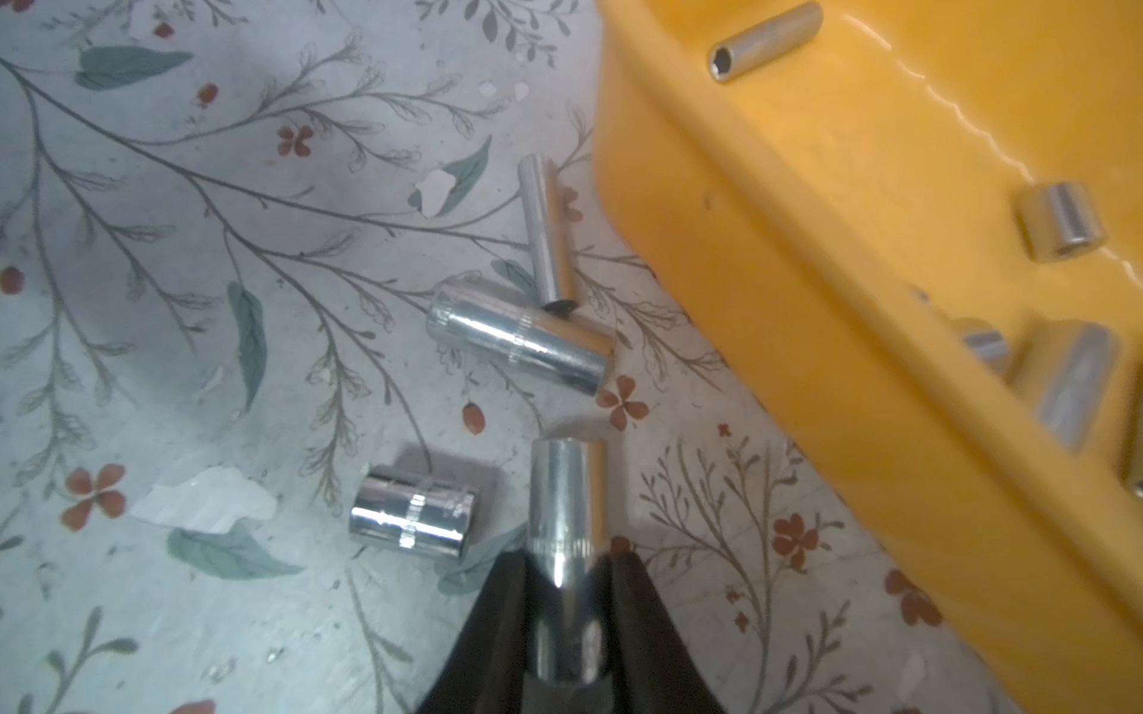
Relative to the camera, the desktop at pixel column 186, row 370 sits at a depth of 10.9 centimeters.
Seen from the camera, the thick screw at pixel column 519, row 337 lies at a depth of 10.4 centimeters.
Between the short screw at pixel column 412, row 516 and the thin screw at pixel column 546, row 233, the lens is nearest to the short screw.
